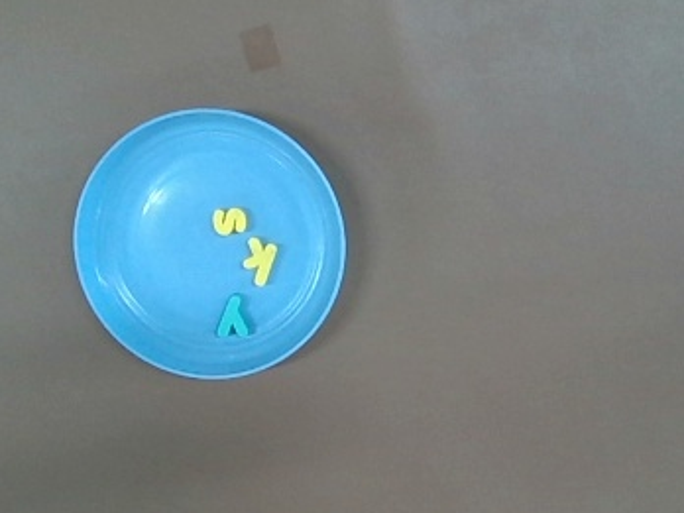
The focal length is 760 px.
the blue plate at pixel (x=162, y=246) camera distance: 57.2 centimeters.
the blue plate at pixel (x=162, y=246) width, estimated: 19.6 centimeters.
